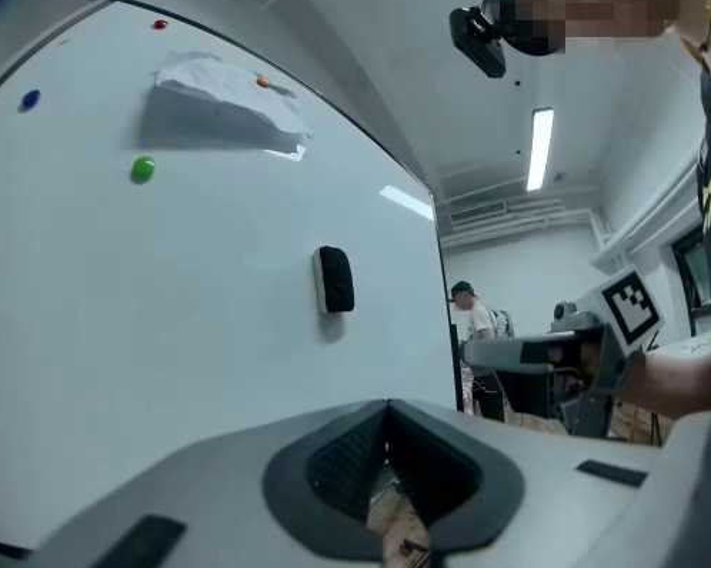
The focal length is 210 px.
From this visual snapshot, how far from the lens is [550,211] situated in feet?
8.295

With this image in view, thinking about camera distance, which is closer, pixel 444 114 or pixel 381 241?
pixel 381 241

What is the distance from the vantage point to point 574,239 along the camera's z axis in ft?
7.950

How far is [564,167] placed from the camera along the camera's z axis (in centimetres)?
211.1

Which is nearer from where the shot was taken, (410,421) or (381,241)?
(410,421)

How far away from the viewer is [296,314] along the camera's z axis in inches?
12.44

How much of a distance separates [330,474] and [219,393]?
0.733ft

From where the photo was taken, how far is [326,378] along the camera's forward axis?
0.320 meters

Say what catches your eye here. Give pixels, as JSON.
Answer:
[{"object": "crumpled paper", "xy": [224, 99]}]

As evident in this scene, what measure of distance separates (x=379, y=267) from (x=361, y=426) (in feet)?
1.366

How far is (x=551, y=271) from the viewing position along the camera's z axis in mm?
2578

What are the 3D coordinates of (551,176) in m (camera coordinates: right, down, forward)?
(2.932, -1.725, 2.321)

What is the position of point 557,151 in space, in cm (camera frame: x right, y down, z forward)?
(267.4, -188.1, 193.3)

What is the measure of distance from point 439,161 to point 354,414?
11.347ft

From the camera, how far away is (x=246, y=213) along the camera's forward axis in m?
0.298

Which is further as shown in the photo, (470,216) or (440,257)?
(470,216)

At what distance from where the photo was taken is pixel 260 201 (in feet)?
1.045

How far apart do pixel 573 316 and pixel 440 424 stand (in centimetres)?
18.2
